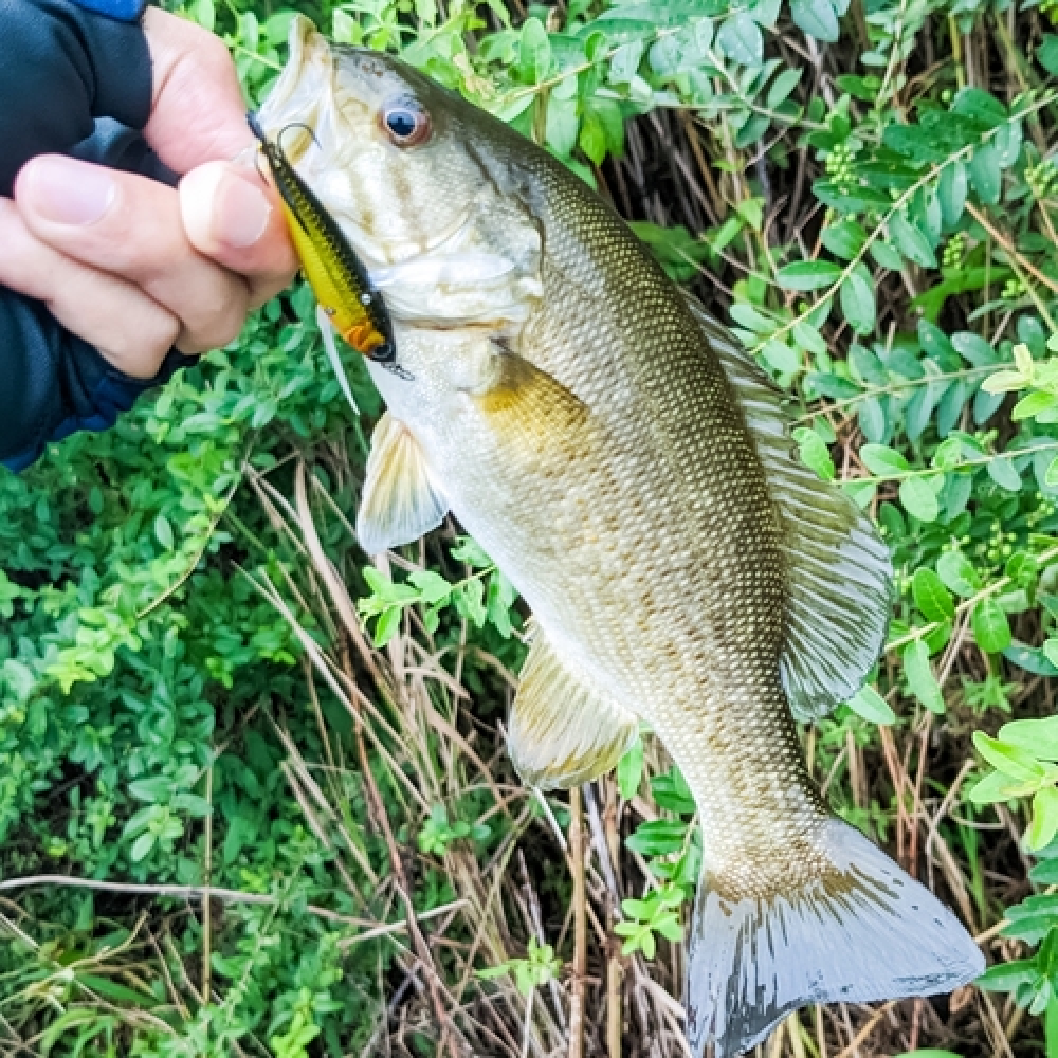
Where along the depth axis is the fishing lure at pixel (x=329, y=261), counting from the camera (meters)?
0.317 m.
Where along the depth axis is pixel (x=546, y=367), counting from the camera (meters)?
0.332 m.
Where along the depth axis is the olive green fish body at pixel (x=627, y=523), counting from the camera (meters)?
0.337 m.
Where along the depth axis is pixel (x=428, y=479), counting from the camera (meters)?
0.342 m.
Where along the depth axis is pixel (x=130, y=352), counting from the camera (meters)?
0.340 m.
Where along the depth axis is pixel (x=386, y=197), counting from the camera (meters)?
0.327 m.
